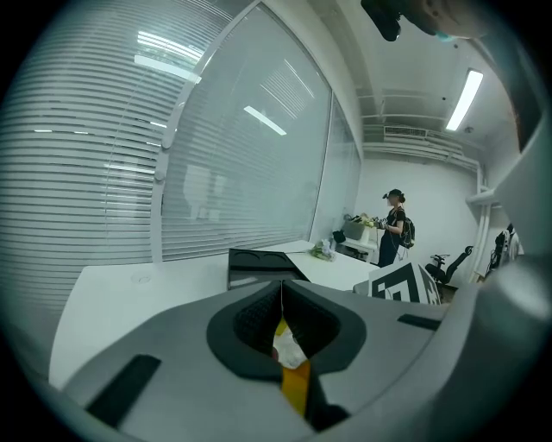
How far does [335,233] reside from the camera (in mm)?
1625

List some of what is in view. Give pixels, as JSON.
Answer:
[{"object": "person", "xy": [396, 229]}]

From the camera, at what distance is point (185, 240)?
1.337 feet

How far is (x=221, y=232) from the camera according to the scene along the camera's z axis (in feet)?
1.69

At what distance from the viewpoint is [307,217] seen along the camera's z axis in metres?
1.03

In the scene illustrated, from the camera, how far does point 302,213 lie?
0.96m

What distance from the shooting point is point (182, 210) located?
0.38 metres

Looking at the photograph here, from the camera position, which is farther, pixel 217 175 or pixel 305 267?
pixel 305 267

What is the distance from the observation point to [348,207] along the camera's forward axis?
214.6cm

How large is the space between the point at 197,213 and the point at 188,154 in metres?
0.20

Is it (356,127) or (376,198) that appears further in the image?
(376,198)

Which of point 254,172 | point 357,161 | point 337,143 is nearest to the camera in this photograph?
point 254,172

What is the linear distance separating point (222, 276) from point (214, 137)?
18.92 inches

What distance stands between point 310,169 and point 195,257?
2.932 ft

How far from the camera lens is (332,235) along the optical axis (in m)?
1.73

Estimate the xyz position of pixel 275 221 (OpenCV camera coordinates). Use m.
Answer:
(-0.012, 0.009, 0.756)

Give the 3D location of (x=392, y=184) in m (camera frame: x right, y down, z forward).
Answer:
(2.526, -0.787, 2.278)

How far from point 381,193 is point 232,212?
3162 mm
